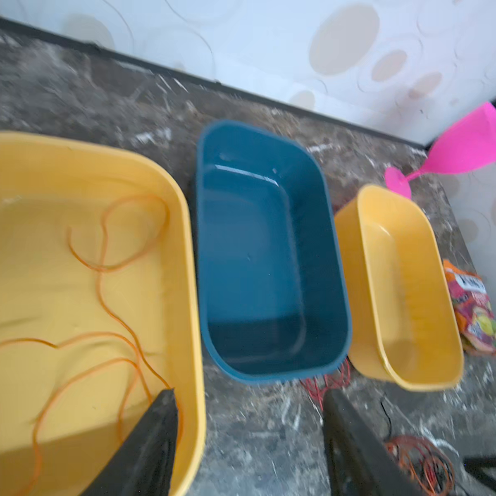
Input: Determine whether the blue tray located at (273, 311) must be displaced right or left in the image frame to align with the gripper.
Output: left
Input: In the direction the gripper is pointing, would moving 40 cm take the fingertips beyond the blue tray located at (273, 311)? Reply YES or NO.
Output: YES
